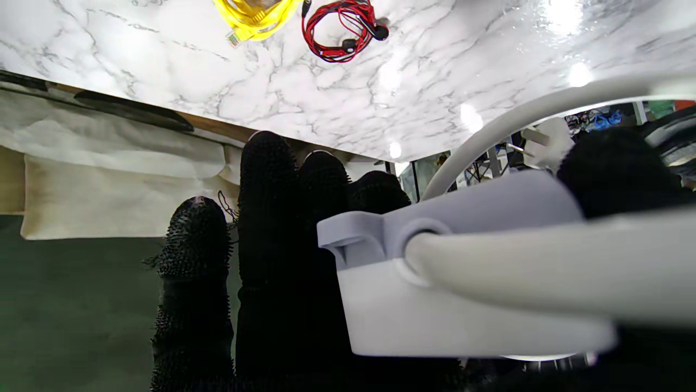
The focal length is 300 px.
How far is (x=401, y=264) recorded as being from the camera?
0.063 metres

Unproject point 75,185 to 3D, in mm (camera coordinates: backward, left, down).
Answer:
(-542, 490, -27)

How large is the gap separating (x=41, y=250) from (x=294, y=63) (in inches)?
20.32

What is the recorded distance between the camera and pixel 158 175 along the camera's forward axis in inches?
26.13

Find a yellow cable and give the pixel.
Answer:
[253,17]

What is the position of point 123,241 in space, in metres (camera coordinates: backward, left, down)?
(-0.572, 0.421, 0.078)

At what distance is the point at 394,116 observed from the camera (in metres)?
0.544

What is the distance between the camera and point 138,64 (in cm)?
31.2

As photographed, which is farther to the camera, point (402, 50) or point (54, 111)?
point (54, 111)

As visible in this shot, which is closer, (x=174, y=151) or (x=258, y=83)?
(x=258, y=83)

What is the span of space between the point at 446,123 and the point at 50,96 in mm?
771

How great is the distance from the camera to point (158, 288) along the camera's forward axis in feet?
1.932

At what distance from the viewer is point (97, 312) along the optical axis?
0.506 meters

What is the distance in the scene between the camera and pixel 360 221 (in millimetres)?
65

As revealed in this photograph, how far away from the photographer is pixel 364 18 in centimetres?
27.7

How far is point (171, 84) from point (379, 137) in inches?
15.94

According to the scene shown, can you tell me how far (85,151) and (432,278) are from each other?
2.391 feet
